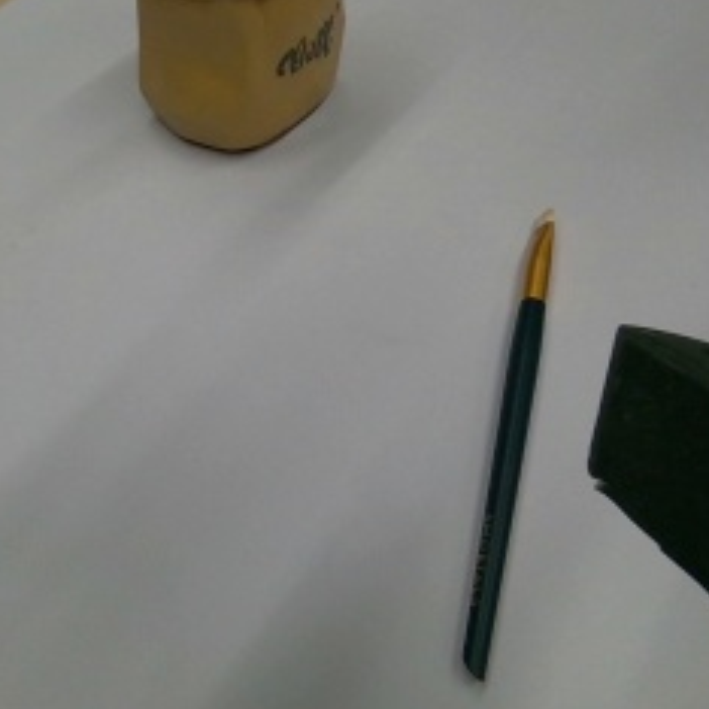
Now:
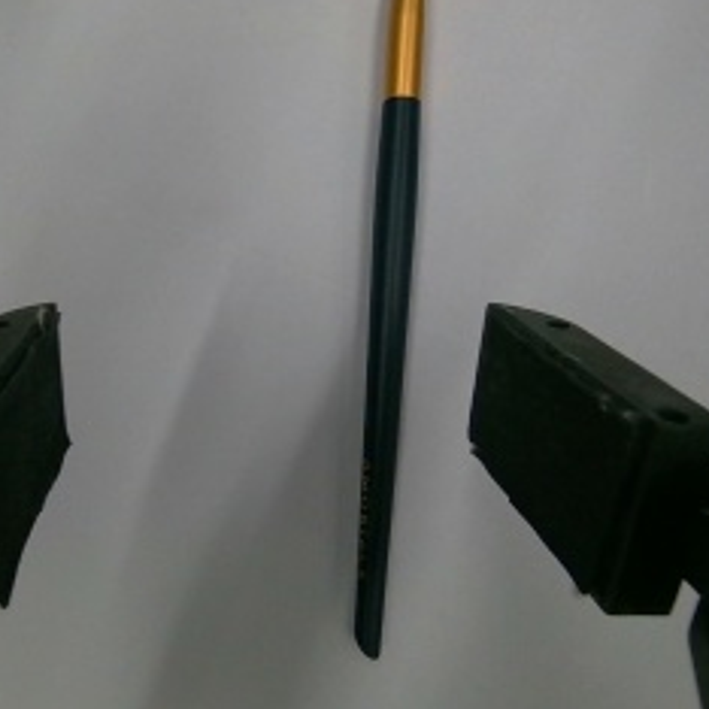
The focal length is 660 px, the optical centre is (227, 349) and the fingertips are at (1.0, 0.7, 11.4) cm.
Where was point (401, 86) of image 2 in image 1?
[534, 295]
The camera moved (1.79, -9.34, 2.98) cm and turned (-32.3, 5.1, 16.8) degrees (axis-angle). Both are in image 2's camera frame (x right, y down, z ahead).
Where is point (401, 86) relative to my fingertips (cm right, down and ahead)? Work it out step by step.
Same point in image 1: (534, 295)
Lens distortion: small
With the camera's turn undone = (534, 295) rotated by (32.3, -5.1, -16.8) degrees = (442, -243)
Shift in y = -243 − 86 = -329 px
Pixels from centre = -243 − 349 = -592 px
Depth = (focal length × move down − pixels from centre × move ahead) / shift = (660 × (-9.34) − (-592) × 2.98) / (-329) = (-6164.4 − (-1764.16)) / (-329) = -4400.24 / (-329) = 13.4 cm
Right of the camera = (x − centre x) × depth / focal length = (401 − 227) × 13.4 / 660 = 3.5 cm
Down from the camera = (y − centre y) × depth / focal length = (86 − 349) × 13.4 / 660 = -5.3 cm
From the fingertips = (right, down, depth) − fingertips = (3.5, -5.3, 13.4) − (1.0, 0.7, 11.4) = (2.5, -6.0, 2.0) cm
If I closed now, would that point be between the fingertips? no
